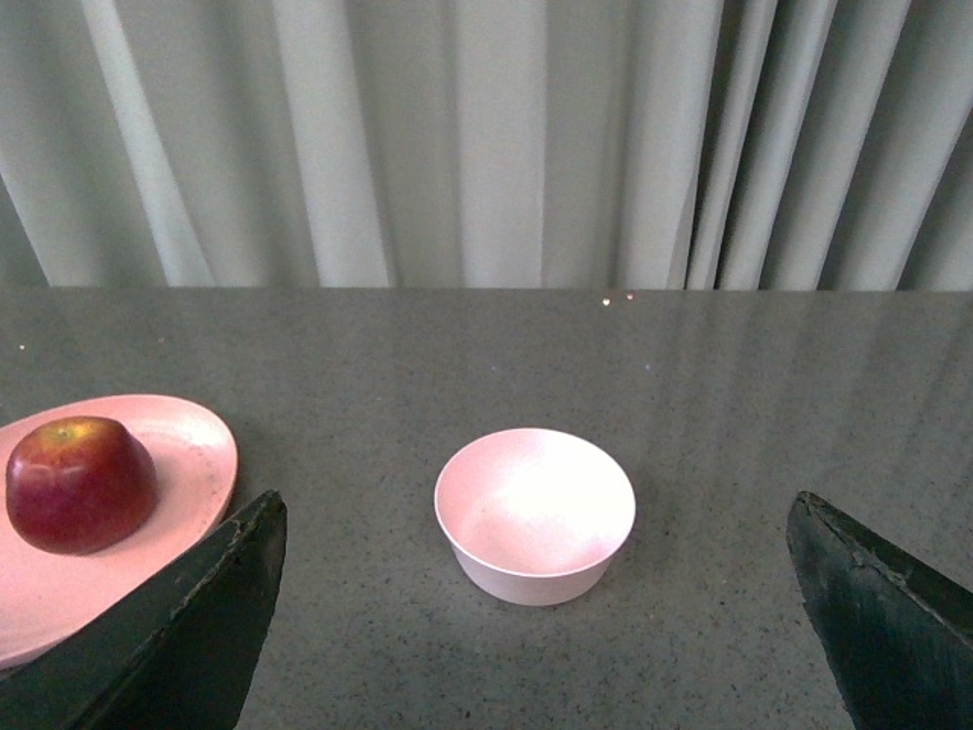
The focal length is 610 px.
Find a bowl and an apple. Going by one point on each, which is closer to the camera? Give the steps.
Bowl: at (535, 516), depth ≈ 42.6 cm
Apple: at (81, 481), depth ≈ 36.9 cm
Comparison: 36.9 < 42.6
Closer to the camera: apple
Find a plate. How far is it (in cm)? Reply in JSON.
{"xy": [190, 458], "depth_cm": 46.7}
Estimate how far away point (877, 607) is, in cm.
7.9
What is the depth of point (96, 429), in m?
0.39
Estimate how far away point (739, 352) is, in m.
0.61
